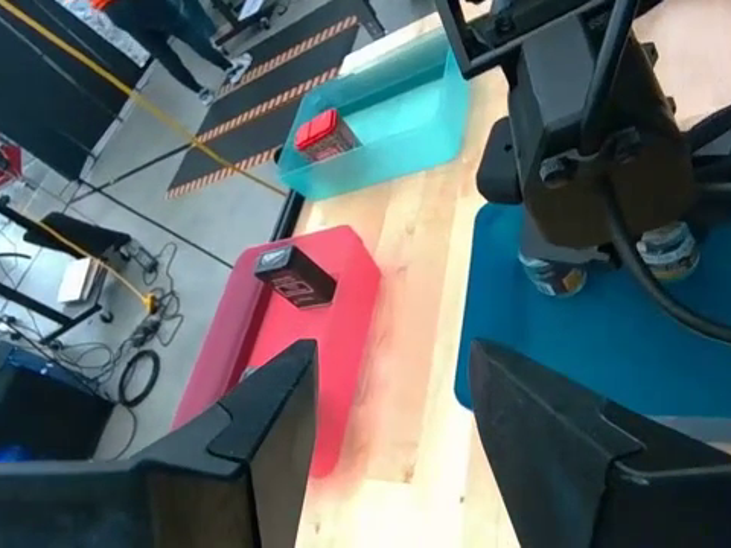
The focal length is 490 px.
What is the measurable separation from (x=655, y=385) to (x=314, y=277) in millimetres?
338

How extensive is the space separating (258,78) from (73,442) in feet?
8.960

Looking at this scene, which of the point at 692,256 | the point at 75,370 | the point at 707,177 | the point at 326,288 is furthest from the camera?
the point at 75,370

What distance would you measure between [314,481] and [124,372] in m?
2.419

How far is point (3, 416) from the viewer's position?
201.9 cm

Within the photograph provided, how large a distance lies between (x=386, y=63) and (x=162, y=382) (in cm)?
201.8

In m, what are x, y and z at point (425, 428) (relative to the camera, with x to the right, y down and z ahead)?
(0.051, 0.132, 0.424)

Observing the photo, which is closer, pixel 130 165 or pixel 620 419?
pixel 620 419

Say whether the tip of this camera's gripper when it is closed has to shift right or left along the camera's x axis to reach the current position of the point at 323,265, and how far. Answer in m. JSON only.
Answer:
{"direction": "left", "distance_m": 0.054}

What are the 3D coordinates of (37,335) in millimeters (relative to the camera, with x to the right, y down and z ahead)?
(-2137, 401, 3080)

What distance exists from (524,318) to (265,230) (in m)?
2.157

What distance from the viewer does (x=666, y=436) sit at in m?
0.065

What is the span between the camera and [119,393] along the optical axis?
7.982 ft

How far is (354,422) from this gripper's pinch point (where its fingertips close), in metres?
0.379

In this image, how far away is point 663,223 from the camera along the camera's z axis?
206 mm

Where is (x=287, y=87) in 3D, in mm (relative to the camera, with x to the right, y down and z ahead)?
(-524, -1238, 3260)

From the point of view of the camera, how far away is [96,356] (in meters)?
2.777

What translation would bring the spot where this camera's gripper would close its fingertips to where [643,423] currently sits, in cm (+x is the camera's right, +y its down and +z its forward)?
(3.3, 0.0, -4.1)

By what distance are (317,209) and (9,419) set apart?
6.934ft

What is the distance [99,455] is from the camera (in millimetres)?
2237

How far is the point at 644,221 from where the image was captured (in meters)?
0.205

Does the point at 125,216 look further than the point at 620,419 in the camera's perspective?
Yes

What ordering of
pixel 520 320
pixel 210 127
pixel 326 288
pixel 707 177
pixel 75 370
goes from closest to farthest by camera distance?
pixel 707 177 → pixel 520 320 → pixel 326 288 → pixel 75 370 → pixel 210 127

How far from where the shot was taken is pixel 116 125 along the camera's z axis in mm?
5497

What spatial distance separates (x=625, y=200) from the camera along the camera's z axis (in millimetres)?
197

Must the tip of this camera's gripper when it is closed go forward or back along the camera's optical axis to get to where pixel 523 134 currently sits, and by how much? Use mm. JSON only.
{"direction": "forward", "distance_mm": 94}

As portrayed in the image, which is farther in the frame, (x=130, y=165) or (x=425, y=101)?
(x=130, y=165)
